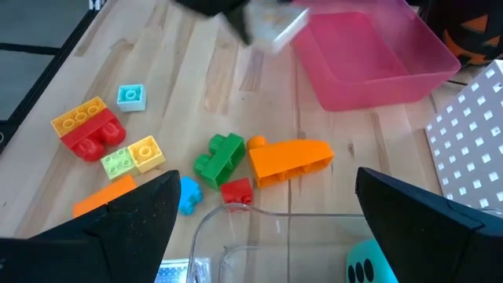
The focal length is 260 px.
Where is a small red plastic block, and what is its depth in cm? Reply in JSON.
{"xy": [100, 132], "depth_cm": 31.4}
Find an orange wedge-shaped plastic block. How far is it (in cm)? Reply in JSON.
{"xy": [284, 160], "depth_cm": 29.5}
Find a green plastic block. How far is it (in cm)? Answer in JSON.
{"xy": [215, 166], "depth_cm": 28.8}
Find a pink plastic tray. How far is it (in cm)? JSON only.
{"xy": [378, 61], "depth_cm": 43.5}
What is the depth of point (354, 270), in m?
0.23
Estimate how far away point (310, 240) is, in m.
0.28
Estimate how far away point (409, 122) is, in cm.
36.8
